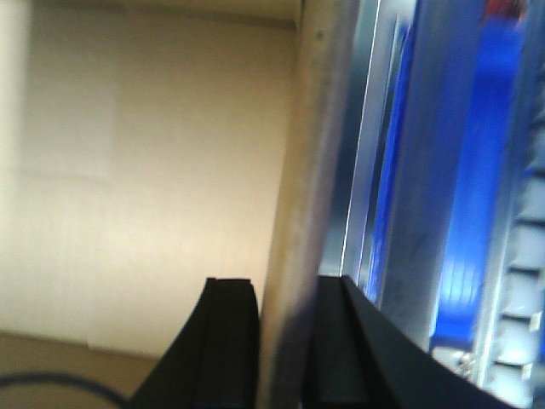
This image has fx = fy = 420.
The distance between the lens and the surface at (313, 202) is 0.075 m.
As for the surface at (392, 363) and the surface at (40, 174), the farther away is the surface at (40, 174).
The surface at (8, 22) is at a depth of 0.321 m.
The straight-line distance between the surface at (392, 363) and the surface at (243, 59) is 0.273 m.
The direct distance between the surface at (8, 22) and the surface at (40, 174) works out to 0.117 m.
